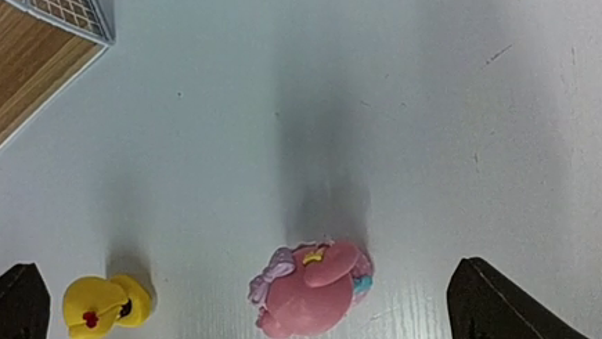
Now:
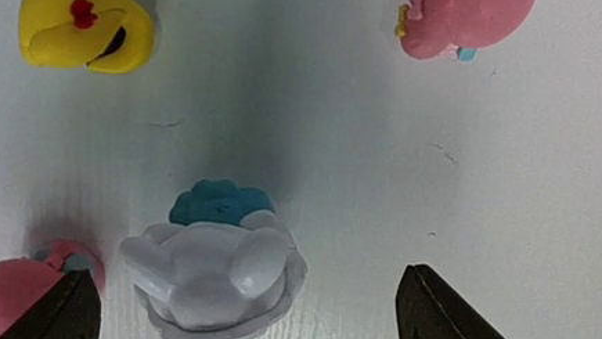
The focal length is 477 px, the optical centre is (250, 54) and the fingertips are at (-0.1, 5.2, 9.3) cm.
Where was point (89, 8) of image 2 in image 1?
[94, 315]
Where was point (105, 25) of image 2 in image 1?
[109, 318]
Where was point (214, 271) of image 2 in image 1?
out of view
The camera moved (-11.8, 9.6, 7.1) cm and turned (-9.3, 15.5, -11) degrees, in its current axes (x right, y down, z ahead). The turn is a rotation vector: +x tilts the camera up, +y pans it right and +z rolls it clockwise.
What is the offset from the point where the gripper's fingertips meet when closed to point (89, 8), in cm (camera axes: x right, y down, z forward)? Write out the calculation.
In image 1: (94, 315)
Lens distortion: too large to triangulate
Depth by eye ≈ 13.6 cm
Right of the camera ≈ -4.8 cm
Down from the camera ≈ -1.4 cm
From the fingertips = (right, down, depth) − fingertips = (-4.8, -1.4, 13.6) − (-0.1, 5.2, 9.3) = (-4.7, -6.6, 4.3) cm
Between the fingers? no
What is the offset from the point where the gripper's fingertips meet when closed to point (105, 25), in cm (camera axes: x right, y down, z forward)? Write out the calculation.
In image 1: (109, 318)
Lens distortion: too large to triangulate
Depth by eye ≈ 14.1 cm
Right of the camera = (x − centre x) × depth / focal length = (105 − 250) × 14.1 / 477 = -4.3 cm
Down from the camera = (y − centre y) × depth / focal length = (25 − 54) × 14.1 / 477 = -0.9 cm
From the fingertips = (right, down, depth) − fingertips = (-4.3, -0.9, 14.1) − (-0.1, 5.2, 9.3) = (-4.2, -6.1, 4.8) cm
Between the fingers? no
